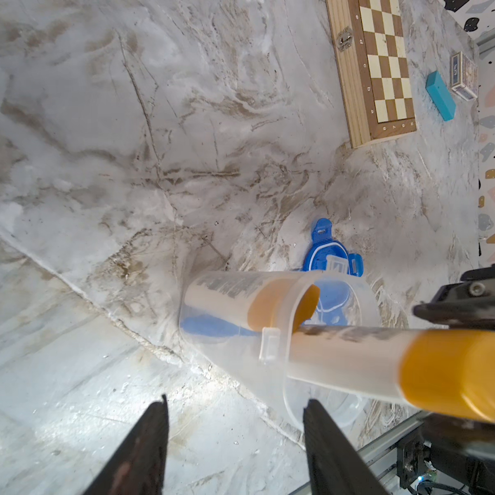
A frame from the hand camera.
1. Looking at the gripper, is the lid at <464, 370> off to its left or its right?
In this image, the lid at <464, 370> sits on the gripper's right.
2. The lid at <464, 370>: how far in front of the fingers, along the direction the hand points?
Along the gripper's pointing direction, the lid at <464, 370> lies ahead of the fingertips by 0.5 cm.
